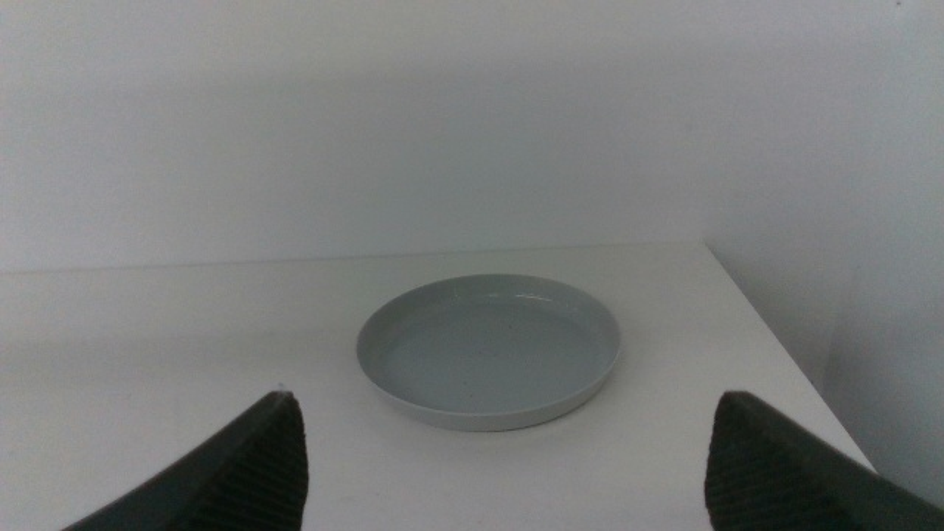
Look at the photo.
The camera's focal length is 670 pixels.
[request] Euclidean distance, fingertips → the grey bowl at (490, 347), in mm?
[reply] 376 mm, roughly.
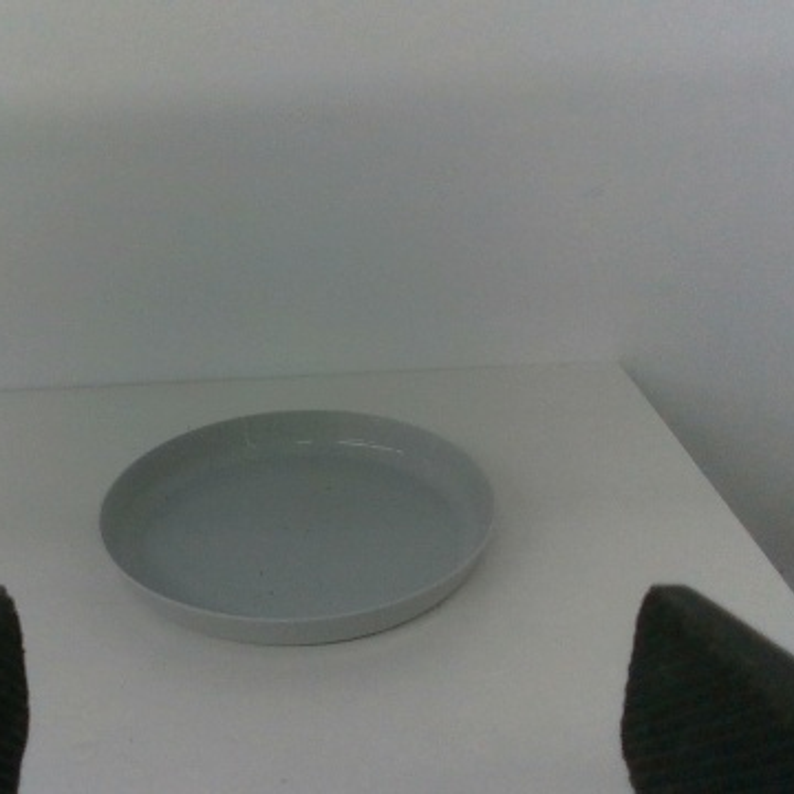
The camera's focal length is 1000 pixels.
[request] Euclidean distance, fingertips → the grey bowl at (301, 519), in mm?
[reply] 377 mm, roughly.
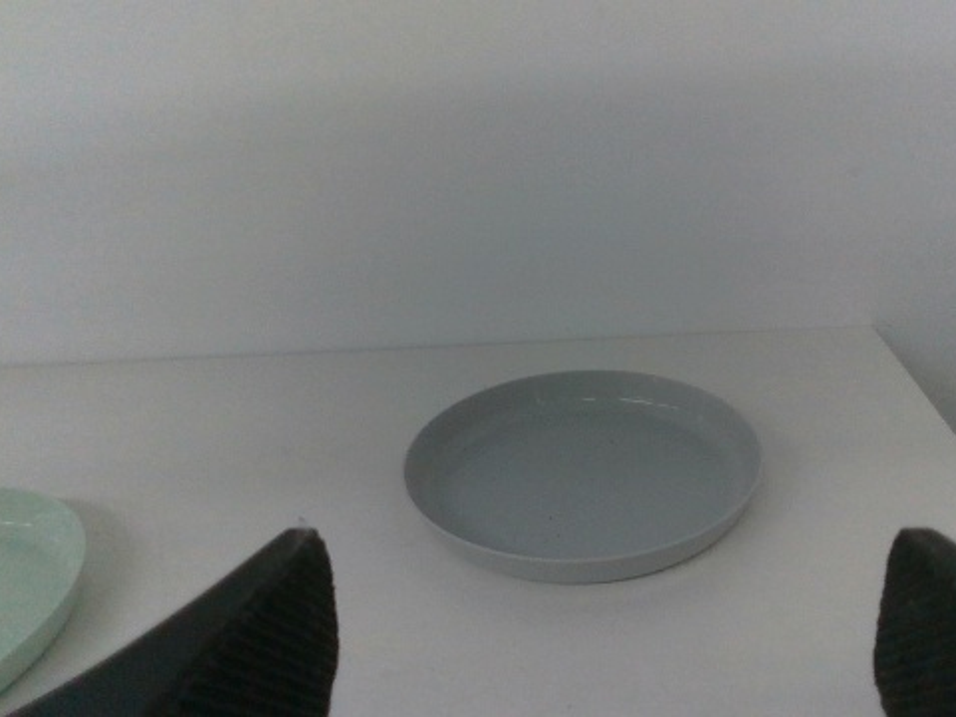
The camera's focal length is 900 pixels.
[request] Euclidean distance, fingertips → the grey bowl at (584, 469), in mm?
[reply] 375 mm, roughly.
